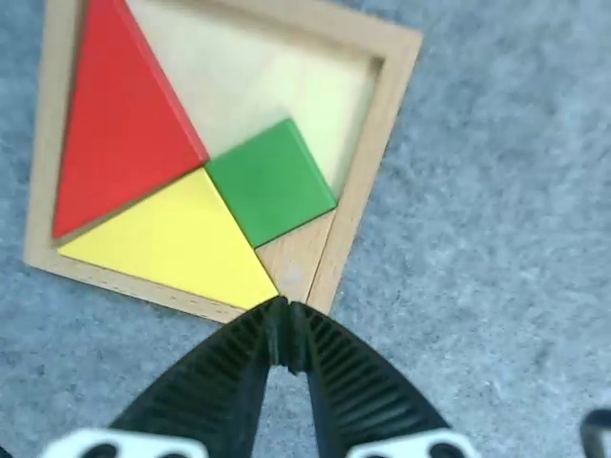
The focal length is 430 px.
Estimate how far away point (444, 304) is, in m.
0.17
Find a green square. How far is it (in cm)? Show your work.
Location: (270, 181)
Endpoints: (246, 141), (295, 228)
Size in the image = sqrt((295 - 246)^2 + (228 - 141)^2) = 100 px
Actual size: about 3.6 cm
Distance from the camera = focal length * actual size / size in the image = 430 * 3.6 / 100 = 15.5 cm
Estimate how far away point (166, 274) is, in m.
0.17
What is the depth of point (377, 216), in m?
0.17
